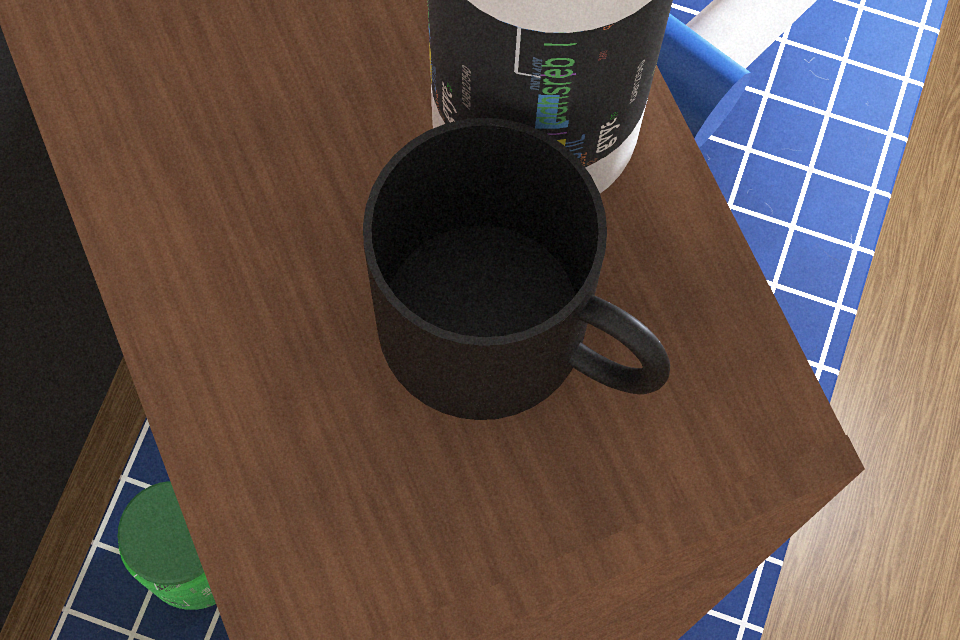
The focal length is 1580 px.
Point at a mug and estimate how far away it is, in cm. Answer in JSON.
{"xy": [493, 270], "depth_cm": 64.6}
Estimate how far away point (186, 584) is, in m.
1.173
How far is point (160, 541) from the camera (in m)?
1.165
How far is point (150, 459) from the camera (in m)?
1.311
